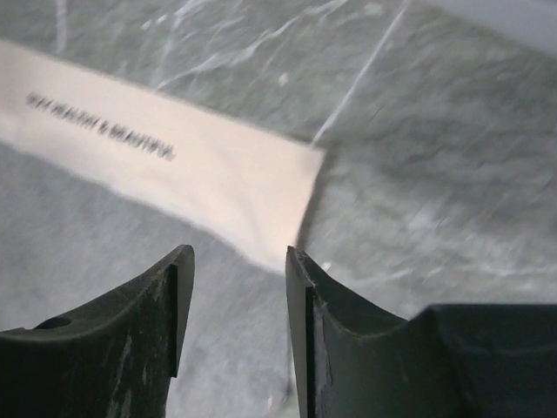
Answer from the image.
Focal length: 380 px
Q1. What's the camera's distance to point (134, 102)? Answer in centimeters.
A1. Around 23.8 centimetres

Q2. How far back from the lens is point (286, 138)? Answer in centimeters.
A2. Around 21.2 centimetres

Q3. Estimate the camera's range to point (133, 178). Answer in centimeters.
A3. Around 25.4 centimetres

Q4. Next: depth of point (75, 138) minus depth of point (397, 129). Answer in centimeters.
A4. Around 6.9 centimetres

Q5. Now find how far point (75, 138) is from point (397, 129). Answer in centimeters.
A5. Around 21.7 centimetres

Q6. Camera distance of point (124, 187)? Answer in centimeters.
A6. Around 25.8 centimetres

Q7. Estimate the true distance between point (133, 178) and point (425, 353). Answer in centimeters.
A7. Around 24.3 centimetres

